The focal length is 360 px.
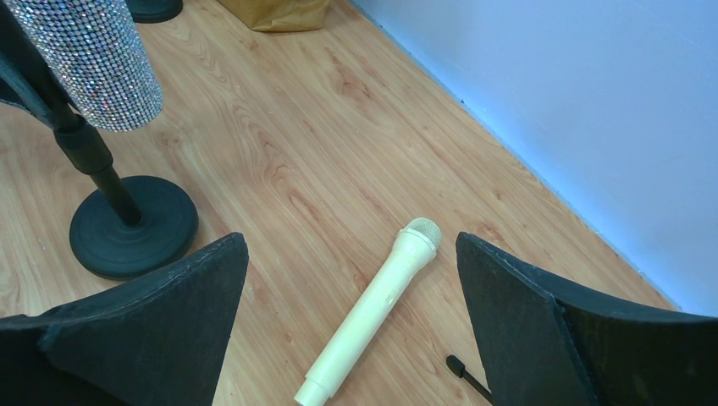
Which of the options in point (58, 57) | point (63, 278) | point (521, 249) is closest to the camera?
point (58, 57)

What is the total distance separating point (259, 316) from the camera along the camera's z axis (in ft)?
1.18

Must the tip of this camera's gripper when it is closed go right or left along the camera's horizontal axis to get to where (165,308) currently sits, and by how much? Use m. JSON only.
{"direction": "left", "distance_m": 0.039}

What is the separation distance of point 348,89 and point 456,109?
7.31 inches

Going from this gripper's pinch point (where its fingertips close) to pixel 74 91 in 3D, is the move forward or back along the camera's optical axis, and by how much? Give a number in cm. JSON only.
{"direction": "forward", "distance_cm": 1.9}

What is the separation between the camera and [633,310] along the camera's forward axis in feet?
0.23

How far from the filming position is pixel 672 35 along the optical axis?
1.315 ft

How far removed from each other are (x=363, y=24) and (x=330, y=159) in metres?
0.34

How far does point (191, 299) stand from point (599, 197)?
1.956 feet

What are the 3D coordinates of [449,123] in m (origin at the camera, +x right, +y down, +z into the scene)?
(0.151, -0.125, 0.583)

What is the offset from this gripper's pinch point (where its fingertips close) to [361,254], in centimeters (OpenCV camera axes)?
(1.4, 4.4, 27.5)

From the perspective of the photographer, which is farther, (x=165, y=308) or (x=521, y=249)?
(x=521, y=249)

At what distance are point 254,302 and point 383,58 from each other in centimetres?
46.7

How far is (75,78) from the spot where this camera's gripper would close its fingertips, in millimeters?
141

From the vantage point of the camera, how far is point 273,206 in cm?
42.9

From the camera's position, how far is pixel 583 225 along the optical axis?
1.756ft

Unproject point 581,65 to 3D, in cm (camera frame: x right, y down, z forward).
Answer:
(30.2, -18.1, 48.1)

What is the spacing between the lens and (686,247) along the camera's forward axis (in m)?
0.48

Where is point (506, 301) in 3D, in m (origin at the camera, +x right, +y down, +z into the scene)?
(0.044, 0.029, 0.104)

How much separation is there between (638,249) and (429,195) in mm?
321

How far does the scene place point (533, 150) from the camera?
0.58 metres

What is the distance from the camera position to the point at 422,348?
382 millimetres

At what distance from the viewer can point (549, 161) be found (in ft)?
1.87

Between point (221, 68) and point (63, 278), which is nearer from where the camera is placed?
point (63, 278)

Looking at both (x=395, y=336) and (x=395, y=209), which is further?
(x=395, y=209)

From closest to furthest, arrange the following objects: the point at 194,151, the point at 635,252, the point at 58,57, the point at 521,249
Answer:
the point at 58,57
the point at 194,151
the point at 521,249
the point at 635,252

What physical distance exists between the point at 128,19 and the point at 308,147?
326 millimetres
